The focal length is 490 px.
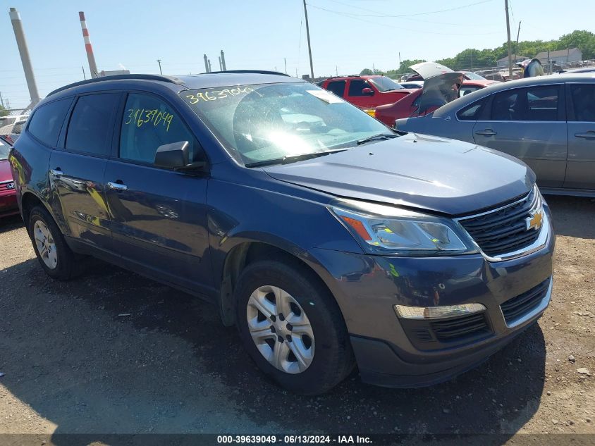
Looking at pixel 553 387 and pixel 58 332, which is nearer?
pixel 553 387

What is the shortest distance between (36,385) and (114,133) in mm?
1880

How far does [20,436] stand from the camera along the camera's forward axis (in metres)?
2.76

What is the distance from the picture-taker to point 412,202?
245 cm

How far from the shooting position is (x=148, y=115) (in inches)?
142

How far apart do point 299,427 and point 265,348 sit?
0.50 m

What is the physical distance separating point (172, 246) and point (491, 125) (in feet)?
14.8

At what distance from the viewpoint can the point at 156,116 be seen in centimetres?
352

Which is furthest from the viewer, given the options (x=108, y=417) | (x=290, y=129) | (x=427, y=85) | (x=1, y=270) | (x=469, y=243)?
(x=427, y=85)

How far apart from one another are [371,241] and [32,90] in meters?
60.5

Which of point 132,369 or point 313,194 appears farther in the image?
point 132,369

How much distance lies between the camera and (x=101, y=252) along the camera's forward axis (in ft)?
13.7

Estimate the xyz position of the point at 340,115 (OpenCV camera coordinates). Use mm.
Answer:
(342, -851, 3902)

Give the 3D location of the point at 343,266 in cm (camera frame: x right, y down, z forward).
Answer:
(22, 21, 240)

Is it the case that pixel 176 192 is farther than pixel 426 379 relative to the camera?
Yes

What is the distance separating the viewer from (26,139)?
195 inches

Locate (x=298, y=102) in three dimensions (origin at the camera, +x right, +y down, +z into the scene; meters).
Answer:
(0.01, -0.92, 3.76)

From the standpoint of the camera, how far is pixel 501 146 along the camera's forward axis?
603cm

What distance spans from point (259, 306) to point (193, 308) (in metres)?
1.44

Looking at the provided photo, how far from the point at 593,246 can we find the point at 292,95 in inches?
125

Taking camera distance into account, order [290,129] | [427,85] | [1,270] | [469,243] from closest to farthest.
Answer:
[469,243], [290,129], [1,270], [427,85]

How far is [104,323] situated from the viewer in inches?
157

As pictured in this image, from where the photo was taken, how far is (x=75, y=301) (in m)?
4.49
